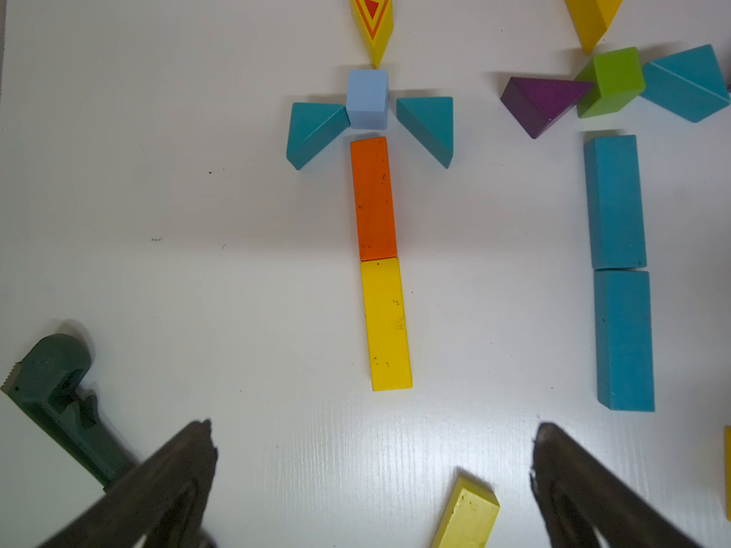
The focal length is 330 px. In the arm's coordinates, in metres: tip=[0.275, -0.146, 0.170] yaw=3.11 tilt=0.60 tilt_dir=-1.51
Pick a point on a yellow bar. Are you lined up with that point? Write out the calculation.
Yellow bar: pixel (388, 344)
Spot straight below the gripper: (386, 354)
Error right in the picture ≈ 0.002 m
Error up in the picture ≈ 0.008 m
Picture right, in the arm's axes = (cos(yaw), sin(yaw)) = (cos(3.11), sin(3.11)) = (-1.000, 0.032)
Picture up, in the arm's axes = (-sin(yaw), cos(yaw)) = (-0.032, -1.000)
Move = error right × picture right + error up × picture up = 0.002 × (-1.000, 0.032) + 0.008 × (-0.032, -1.000) = (-0.002, -0.008) m
Target = tip + move = (0.275, -0.146) + (-0.002, -0.008) = (0.273, -0.154) m
Distance to move = √((-0.002)² + (-0.008)²) = 0.008 m
Lined up (within 0.02 m)? 0.008 < 0.02, so yes
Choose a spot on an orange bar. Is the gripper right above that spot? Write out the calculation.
Orange bar: pixel (368, 151)
Spot straight below the gripper: (386, 354)
Error right in the picture ≈ -0.012 m
Error up in the picture ≈ 0.146 m
Picture right, in the arm's axes = (cos(yaw), sin(yaw)) = (cos(3.11), sin(3.11)) = (-1.000, 0.032)
Picture up, in the arm's axes = (-sin(yaw), cos(yaw)) = (-0.032, -1.000)
Move = error right × picture right + error up × picture up = -0.012 × (-1.000, 0.032) + 0.146 × (-0.032, -1.000) = (0.007, -0.146) m
Target = tip + move = (0.275, -0.146) + (0.007, -0.146) = (0.282, -0.292) m
Distance to move = √(0.007² + (-0.146)²) = 0.146 m
Lined up (within 0.02 m)? 0.146 ≥ 0.02, so no
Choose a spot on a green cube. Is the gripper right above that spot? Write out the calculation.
Green cube: pixel (615, 71)
Spot straight below the gripper: (386, 354)
Error right in the picture ≈ 0.160 m
Error up in the picture ≈ 0.183 m
Picture right, in the arm's axes = (cos(yaw), sin(yaw)) = (cos(3.11), sin(3.11)) = (-1.000, 0.032)
Picture up, in the arm's axes = (-sin(yaw), cos(yaw)) = (-0.032, -1.000)
Move = error right × picture right + error up × picture up = 0.160 × (-1.000, 0.032) + 0.183 × (-0.032, -1.000) = (-0.166, -0.178) m
Target = tip + move = (0.275, -0.146) + (-0.166, -0.178) = (0.109, -0.324) m
Distance to move = √((-0.166)² + (-0.178)²) = 0.243 m
Lined up (within 0.02 m)? 0.243 ≥ 0.02, so no
